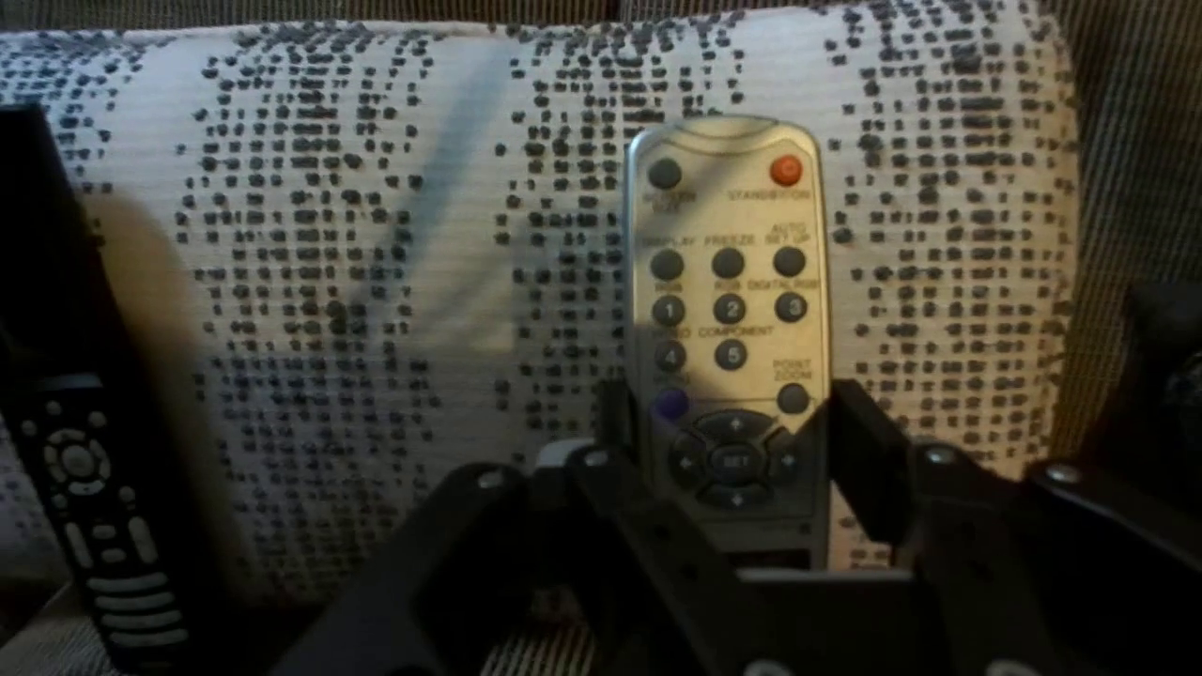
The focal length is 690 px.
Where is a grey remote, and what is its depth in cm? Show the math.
Location: (728, 236)
Edge pixels: (626, 342), (830, 342)
Span in the image = 830 − 626 = 204 px
Actual span ≈ 4.6 cm
Distance = focal length × actual span / span in the image = 690 × 4.6 / 204 = 15.6 cm
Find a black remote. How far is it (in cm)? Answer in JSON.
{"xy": [103, 527], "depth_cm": 26.7}
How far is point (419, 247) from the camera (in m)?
0.247
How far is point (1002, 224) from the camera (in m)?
0.241
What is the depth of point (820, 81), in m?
0.247
